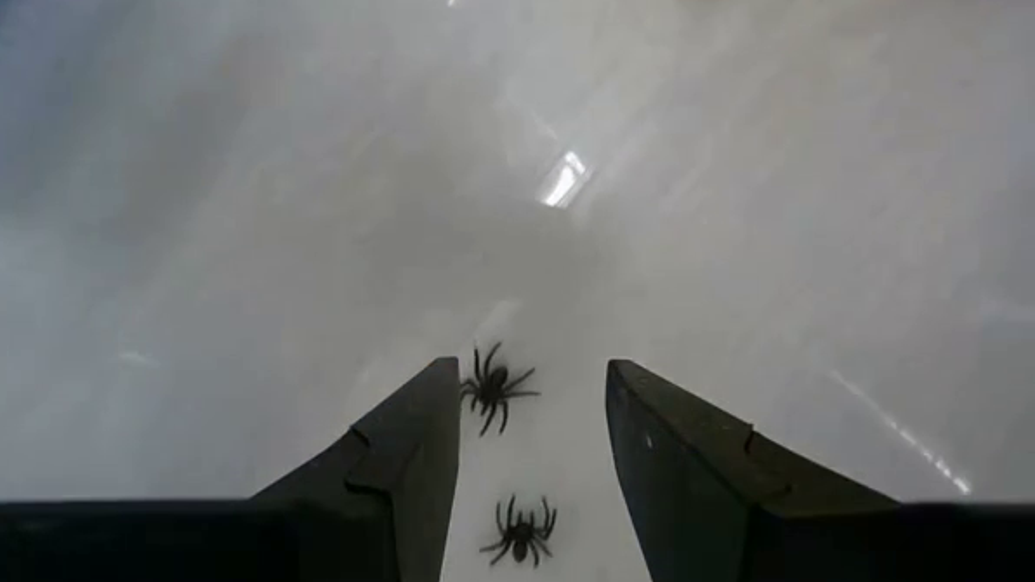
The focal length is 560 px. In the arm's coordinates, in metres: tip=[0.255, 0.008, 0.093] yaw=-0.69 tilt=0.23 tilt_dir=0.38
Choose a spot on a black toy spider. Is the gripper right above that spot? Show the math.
Black toy spider: pixel (488, 390)
Spot straight below the gripper: (482, 297)
Offset right in the picture ≈ 0.002 m
Offset up in the picture ≈ -0.036 m
Picture right, in the arm's axes = (cos(yaw), sin(yaw)) = (cos(-0.69), sin(-0.69)) = (0.771, -0.637)
Picture up, in the arm's axes = (-sin(yaw), cos(yaw)) = (0.637, 0.771)
Move = offset right × picture right + offset up × picture up = 0.002 × (0.771, -0.637) + (-0.036) × (0.637, 0.771) = (-0.021, -0.029) m
Goal = tip + move = (0.255, 0.008) + (-0.021, -0.029) = (0.234, -0.021) m
Distance to move = √((-0.021)² + (-0.029)²) = 0.036 m
Lined up (within 0.02 m)? 0.036 ≥ 0.02, so no
